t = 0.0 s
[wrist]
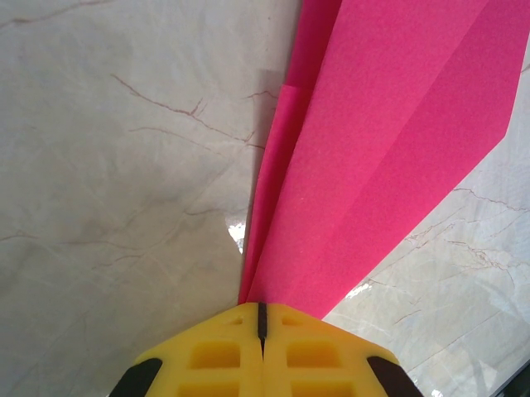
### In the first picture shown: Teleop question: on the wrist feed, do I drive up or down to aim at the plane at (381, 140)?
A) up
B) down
A

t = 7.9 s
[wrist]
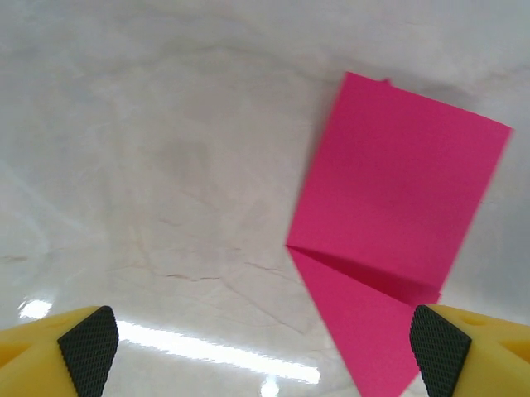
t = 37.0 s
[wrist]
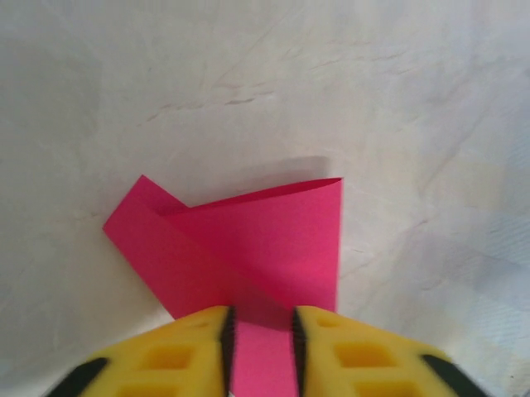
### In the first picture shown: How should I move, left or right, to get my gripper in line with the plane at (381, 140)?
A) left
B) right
B

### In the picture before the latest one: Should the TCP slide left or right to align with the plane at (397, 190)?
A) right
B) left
A

